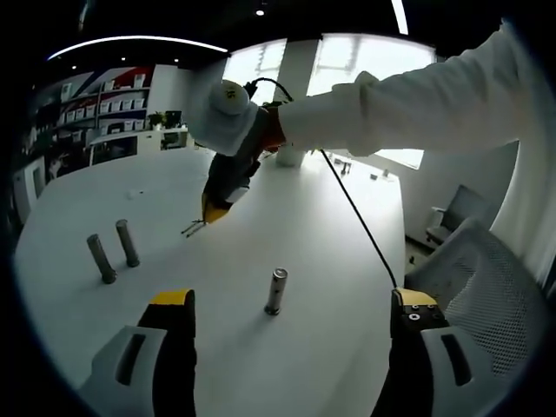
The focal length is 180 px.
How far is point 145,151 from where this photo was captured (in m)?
1.939

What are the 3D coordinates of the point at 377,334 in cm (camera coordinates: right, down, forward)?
(10.8, 14.9, 16.9)

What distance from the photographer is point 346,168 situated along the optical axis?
1009 mm

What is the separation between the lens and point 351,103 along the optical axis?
0.153 metres

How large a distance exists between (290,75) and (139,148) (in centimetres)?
250.6

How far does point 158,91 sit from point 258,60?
2.884m

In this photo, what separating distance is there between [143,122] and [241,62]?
9.155ft

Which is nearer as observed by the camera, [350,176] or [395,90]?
[395,90]

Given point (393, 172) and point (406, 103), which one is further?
point (393, 172)

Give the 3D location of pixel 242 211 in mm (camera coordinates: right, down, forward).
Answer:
(-98, -2, 385)

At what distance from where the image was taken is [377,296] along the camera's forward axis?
229 mm

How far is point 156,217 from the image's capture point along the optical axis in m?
0.293

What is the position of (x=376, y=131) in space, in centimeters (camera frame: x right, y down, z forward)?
(9.0, -8.3, 16.0)

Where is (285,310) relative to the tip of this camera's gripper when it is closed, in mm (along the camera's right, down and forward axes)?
(-8, 55, 77)

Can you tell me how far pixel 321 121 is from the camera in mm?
174

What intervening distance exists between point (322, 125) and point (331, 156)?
1.354 meters

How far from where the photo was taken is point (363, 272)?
276mm

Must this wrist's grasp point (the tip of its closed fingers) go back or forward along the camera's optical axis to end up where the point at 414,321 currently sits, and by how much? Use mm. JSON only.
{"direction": "back", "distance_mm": 53}

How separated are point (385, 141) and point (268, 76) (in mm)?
3381

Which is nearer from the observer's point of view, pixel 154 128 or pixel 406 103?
pixel 406 103

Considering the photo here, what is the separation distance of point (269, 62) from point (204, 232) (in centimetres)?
348.3

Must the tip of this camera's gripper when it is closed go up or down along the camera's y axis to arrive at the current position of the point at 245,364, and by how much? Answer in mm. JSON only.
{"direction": "down", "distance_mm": 82}

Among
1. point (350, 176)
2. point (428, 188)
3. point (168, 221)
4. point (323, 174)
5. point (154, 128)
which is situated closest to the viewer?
point (168, 221)

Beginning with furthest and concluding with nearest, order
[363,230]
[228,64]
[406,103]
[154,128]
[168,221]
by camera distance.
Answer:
[228,64]
[154,128]
[363,230]
[168,221]
[406,103]

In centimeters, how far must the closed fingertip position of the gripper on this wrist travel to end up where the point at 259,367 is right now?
9.1

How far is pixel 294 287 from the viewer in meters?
0.230

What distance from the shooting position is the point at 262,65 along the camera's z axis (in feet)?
8.392
